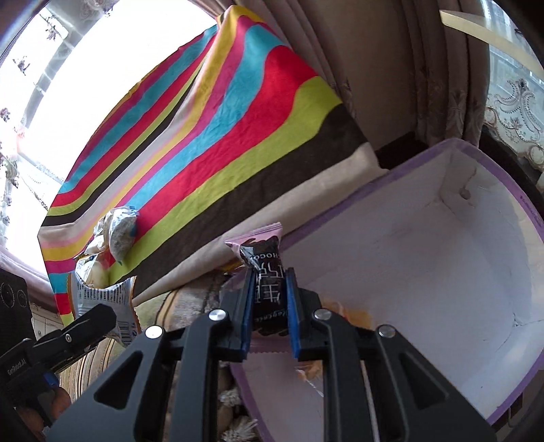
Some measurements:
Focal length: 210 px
1. the camera and the purple-edged box at x=408, y=258 more than 50 cm apart?
[A] No [B] Yes
A
2. the camera and the spot at pixel x=92, y=216 more than 35 cm apart?
[A] Yes [B] No
A
3. the camera and the dark chocolate bar at x=267, y=282 more than 6 cm apart?
[A] Yes [B] No
A
4. the camera and the spot at pixel x=345, y=196 more than 10 cm apart?
[A] Yes [B] No
A
5. the camera and the spot at pixel x=121, y=81 more than 100 cm apart?
[A] No [B] Yes
A
6. the camera and the spot at pixel x=112, y=185 more than 22 cm apart?
[A] Yes [B] No
A
